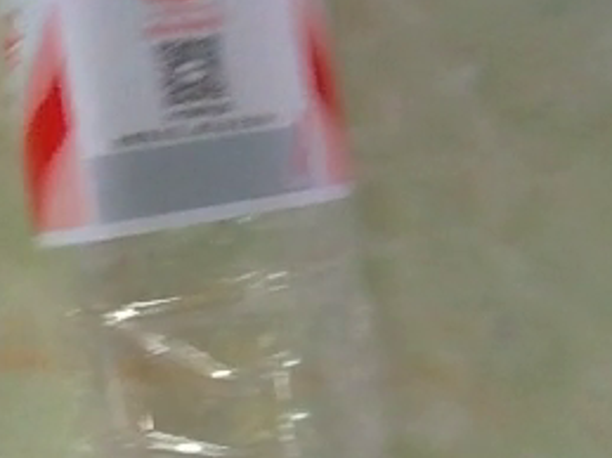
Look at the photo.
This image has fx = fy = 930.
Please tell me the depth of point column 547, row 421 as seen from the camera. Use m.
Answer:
That's 0.256 metres.
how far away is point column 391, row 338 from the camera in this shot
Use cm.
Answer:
Maybe 24.0 centimetres.
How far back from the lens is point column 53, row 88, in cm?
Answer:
The camera is 15.9 centimetres from point column 53, row 88.
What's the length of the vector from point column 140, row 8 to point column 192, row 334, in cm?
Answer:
Best guess: 9.1 centimetres.
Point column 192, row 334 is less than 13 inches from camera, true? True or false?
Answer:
True.
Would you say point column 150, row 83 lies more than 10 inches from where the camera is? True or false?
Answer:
False.
